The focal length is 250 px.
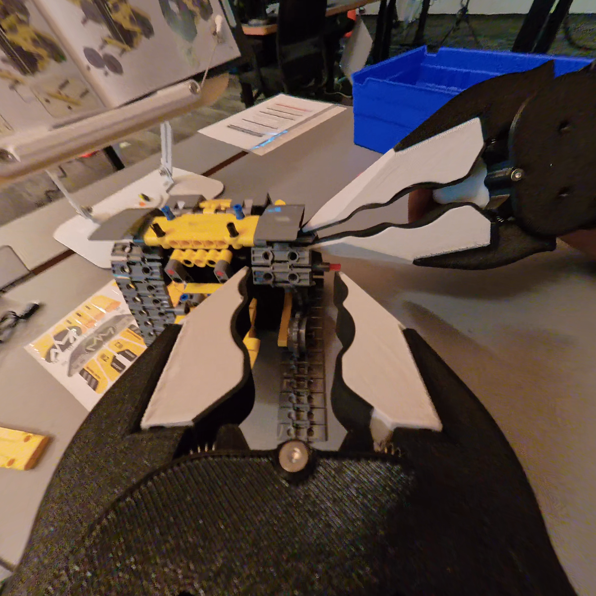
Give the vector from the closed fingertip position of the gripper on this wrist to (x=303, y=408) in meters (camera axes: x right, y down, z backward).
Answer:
(0.005, 0.104, -0.050)

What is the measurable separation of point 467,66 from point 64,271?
71.5cm

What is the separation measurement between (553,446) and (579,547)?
0.05m

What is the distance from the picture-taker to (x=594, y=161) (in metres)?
0.12

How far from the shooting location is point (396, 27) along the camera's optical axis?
372.1 cm

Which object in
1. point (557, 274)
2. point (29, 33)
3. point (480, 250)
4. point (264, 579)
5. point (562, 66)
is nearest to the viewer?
point (264, 579)

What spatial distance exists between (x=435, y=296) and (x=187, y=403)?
261 mm

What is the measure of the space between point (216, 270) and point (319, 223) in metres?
0.07

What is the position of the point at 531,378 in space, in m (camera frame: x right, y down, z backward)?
(0.192, 0.066, -0.205)

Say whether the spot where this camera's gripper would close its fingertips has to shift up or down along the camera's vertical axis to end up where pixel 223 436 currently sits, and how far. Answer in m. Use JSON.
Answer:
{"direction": "down", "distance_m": 0.047}

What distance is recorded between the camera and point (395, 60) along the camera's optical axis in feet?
1.44

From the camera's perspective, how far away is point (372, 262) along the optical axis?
0.967 feet

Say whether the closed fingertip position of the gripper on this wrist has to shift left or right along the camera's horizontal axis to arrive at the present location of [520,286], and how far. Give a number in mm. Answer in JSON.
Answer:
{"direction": "right", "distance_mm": 231}

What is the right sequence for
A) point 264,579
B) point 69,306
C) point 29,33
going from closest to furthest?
1. point 264,579
2. point 29,33
3. point 69,306

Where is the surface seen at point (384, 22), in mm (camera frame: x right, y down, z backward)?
(1020, -3259, -2961)

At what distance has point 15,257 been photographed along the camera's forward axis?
0.35 metres

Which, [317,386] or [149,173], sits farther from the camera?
[149,173]

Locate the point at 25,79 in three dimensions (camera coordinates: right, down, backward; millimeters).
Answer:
(-224, -180, -206)

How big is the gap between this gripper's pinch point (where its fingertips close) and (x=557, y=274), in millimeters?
296

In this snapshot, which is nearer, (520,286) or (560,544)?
(560,544)

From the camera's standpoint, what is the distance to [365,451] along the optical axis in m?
0.05

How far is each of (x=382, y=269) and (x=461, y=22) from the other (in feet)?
19.72

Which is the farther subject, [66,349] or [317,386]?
[66,349]

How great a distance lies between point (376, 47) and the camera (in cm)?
313.1

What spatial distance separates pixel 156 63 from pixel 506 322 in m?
0.43

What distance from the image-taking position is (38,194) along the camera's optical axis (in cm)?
195.8

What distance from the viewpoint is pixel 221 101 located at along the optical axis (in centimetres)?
298.8
